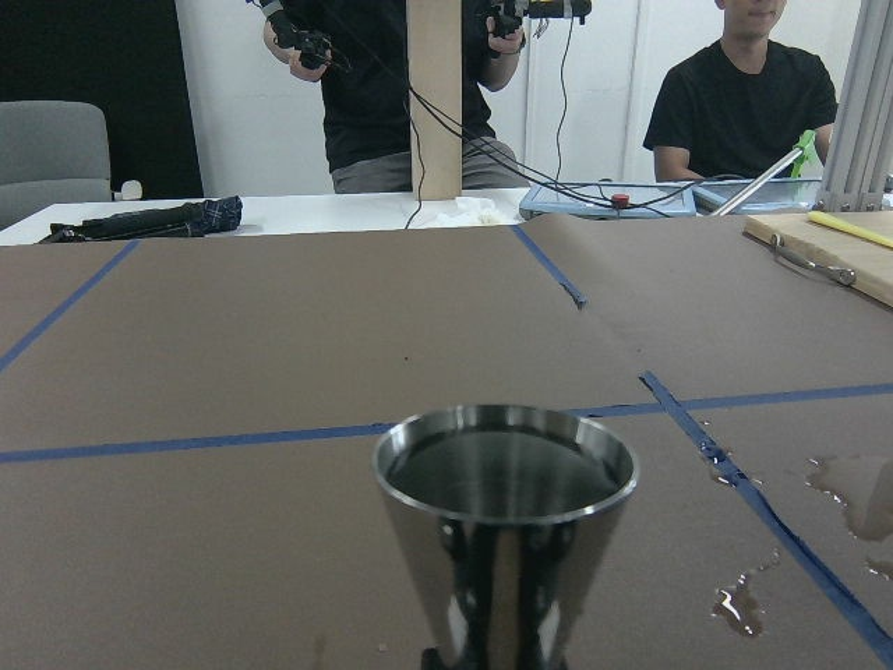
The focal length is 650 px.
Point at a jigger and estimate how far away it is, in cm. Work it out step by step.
Location: (504, 547)
Edges: (396, 537), (609, 537)
Size in the image = 609 − 396 = 213 px
True size ≈ 5.4 cm
Depth = focal length × true size / size in the image = 650 × 5.4 / 213 = 16.5 cm
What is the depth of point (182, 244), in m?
0.668
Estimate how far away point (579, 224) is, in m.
0.717
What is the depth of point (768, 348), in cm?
43.2
